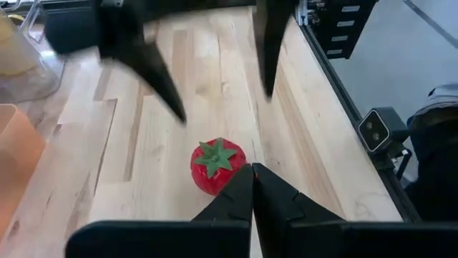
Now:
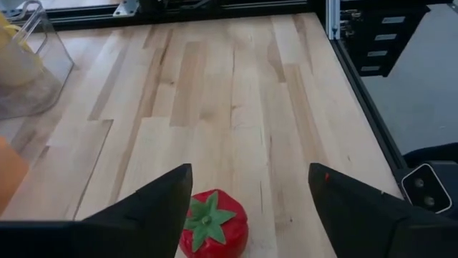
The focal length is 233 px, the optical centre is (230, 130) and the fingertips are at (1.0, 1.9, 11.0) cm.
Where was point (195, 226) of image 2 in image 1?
[208, 162]
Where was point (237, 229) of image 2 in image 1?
[240, 161]
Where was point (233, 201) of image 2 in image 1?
[234, 144]
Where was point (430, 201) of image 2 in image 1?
[376, 137]
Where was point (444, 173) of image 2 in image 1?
[384, 114]
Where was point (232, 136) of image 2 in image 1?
[225, 105]
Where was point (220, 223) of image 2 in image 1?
[226, 158]
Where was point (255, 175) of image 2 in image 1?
[246, 132]
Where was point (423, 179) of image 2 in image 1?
[371, 122]
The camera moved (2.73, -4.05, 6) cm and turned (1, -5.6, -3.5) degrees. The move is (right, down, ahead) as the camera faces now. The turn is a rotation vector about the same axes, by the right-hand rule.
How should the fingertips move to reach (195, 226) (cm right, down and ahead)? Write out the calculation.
In image 1: (208, 162)
Lens distortion: small
Without the rotation = (208, 162) rotated by (-1, 5.6, 3.5) degrees = (229, 165)
Parallax in y = 165 − 226 = -61 px
Pixels from centre = 165 − 130 = 35 px
Depth = (focal length × move down − pixels from centre × move ahead) / parallax = (233 × (-4.05) − 35 × 6) / (-61) = (-943.65 − 210) / (-61) = -1153.65 / (-61) = 18.9 cm
Right of the camera = (x − centre x) × depth / focal length = (195 − 230) × 18.9 / 233 = -2.8 cm
Down from the camera = (y − centre y) × depth / focal length = (226 − 130) × 18.9 / 233 = 7.8 cm
From the fingertips = (right, down, depth) − fingertips = (-2.8, 7.8, 18.9) − (1.0, 1.9, 11.0) = (-3.8, 5.9, 7.9) cm
Between the fingers? no
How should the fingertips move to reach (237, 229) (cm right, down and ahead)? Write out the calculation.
In image 1: (240, 161)
Lens distortion: small
Without the rotation = (240, 161) rotated by (-1, 5.6, 3.5) degrees = (261, 167)
Parallax in y = 167 − 229 = -62 px
Pixels from centre = 167 − 130 = 37 px
Depth = (focal length × move down − pixels from centre × move ahead) / parallax = (233 × (-4.05) − 37 × 6) / (-62) = (-943.65 − 222) / (-62) = -1165.65 / (-62) = 18.8 cm
Right of the camera = (x − centre x) × depth / focal length = (237 − 230) × 18.8 / 233 = 0.6 cm
Down from the camera = (y − centre y) × depth / focal length = (229 − 130) × 18.8 / 233 = 8.0 cm
From the fingertips = (right, down, depth) − fingertips = (0.6, 8.0, 18.8) − (1.0, 1.9, 11.0) = (-0.4, 6.1, 7.8) cm
Between the fingers? no
